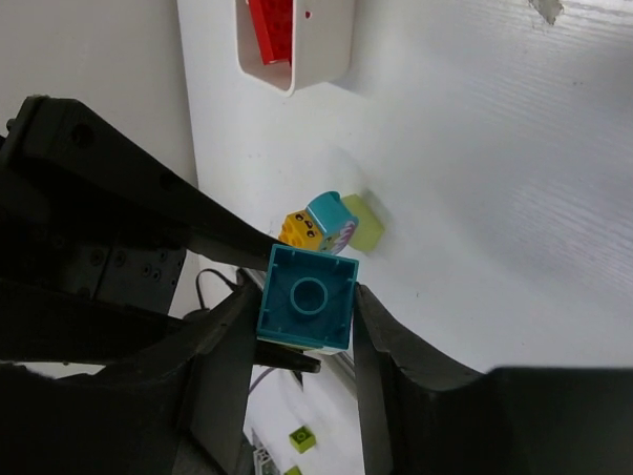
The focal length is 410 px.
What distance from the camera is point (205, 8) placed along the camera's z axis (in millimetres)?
534

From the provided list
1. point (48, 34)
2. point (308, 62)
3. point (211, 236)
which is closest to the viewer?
point (211, 236)

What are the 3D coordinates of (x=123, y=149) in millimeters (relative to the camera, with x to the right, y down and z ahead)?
(-65, -30, 139)

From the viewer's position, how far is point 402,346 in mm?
87

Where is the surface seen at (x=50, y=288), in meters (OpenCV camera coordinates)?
(-0.086, 0.017, 0.133)

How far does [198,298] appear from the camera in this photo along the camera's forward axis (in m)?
0.953

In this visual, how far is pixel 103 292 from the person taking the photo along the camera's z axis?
15.7cm

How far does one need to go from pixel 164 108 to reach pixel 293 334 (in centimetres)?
65.1

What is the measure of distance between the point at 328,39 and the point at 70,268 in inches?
10.01

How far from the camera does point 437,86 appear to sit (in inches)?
10.92

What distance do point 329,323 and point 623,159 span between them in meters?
0.172

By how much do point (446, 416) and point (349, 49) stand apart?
335 mm

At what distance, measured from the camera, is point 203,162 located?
71.5cm

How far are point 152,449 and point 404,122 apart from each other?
0.292 meters

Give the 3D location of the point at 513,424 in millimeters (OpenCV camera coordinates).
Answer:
(15, 14, 31)

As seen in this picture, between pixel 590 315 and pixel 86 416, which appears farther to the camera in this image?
pixel 590 315

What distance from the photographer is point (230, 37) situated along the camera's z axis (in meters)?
0.501

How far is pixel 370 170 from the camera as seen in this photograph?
1.182 feet

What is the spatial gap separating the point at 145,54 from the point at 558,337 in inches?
25.88

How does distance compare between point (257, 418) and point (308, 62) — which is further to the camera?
point (257, 418)

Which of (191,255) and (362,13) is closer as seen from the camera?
(362,13)

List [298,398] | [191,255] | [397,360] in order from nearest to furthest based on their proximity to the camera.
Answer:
1. [397,360]
2. [298,398]
3. [191,255]

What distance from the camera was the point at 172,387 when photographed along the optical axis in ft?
0.208
